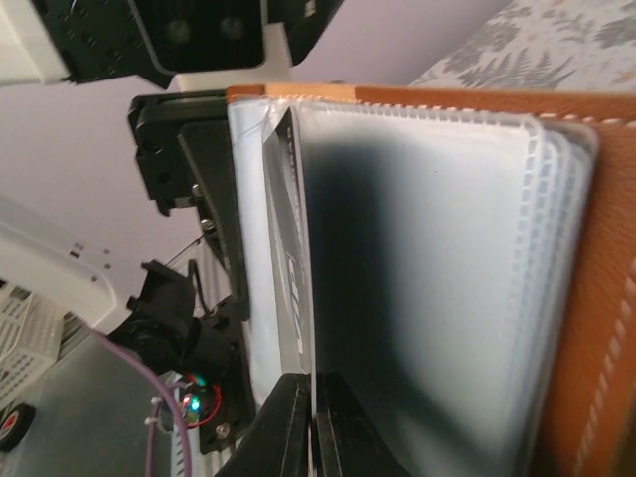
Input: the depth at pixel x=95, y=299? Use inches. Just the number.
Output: 15
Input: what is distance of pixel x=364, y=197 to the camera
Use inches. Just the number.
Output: 4
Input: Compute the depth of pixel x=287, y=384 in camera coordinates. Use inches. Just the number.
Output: 3
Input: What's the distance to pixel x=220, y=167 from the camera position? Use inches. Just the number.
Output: 7
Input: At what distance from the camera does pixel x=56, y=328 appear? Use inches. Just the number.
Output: 34
